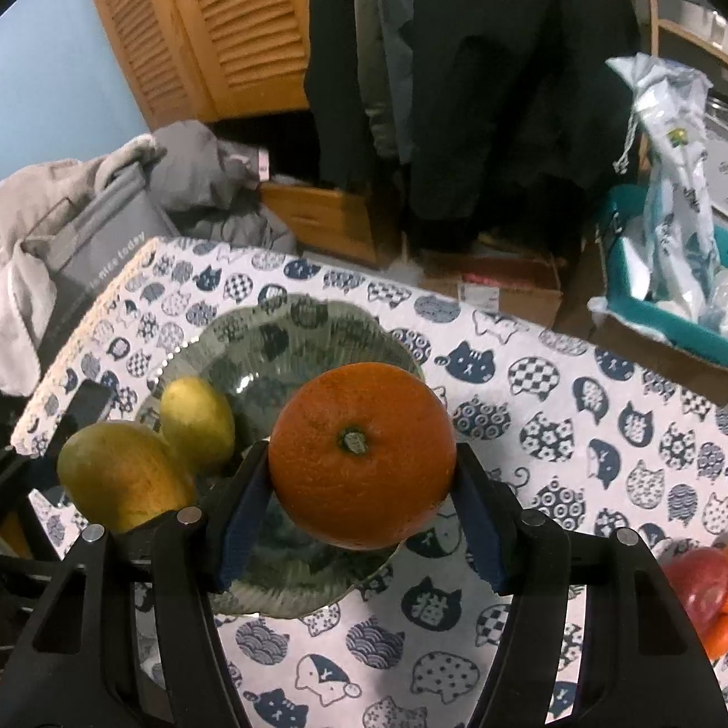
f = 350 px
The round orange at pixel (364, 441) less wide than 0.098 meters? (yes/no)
Yes
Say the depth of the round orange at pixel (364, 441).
0.089 meters
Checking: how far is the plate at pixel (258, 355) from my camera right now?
0.316 meters
